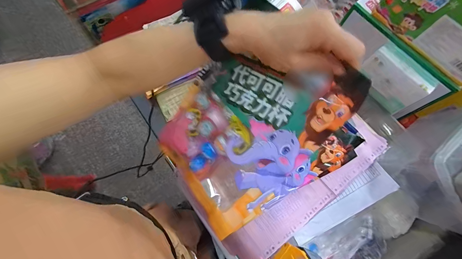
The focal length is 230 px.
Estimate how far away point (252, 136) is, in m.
0.282
